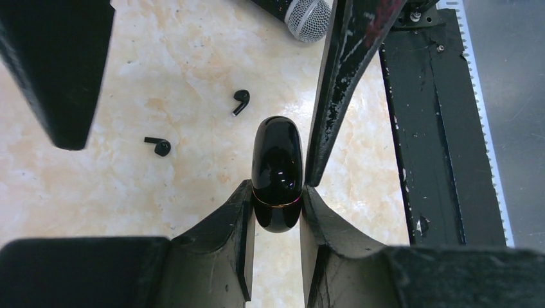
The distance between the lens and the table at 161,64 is 0.318 metres.
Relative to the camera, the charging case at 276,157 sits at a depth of 0.121 metres.
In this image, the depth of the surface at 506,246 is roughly 0.330 metres.
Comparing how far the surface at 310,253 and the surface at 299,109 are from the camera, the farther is the surface at 299,109.
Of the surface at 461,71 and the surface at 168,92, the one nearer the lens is the surface at 168,92.
